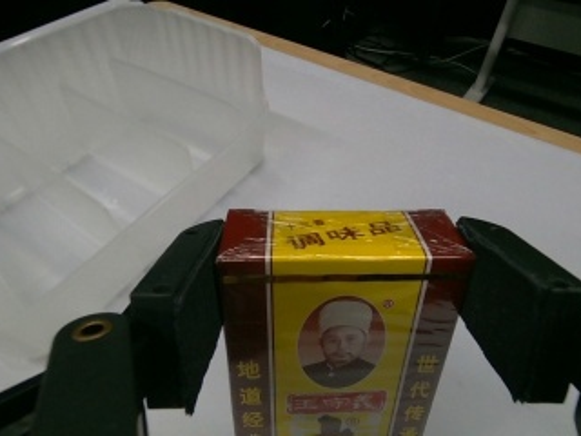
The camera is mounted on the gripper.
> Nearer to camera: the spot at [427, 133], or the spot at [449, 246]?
spot at [449, 246]
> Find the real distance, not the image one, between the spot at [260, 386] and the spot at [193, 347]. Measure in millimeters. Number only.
33
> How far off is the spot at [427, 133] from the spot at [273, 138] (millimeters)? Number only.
140
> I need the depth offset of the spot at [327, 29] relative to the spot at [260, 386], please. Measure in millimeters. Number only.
1508
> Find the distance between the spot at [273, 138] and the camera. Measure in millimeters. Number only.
343
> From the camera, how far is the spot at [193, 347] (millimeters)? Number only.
73
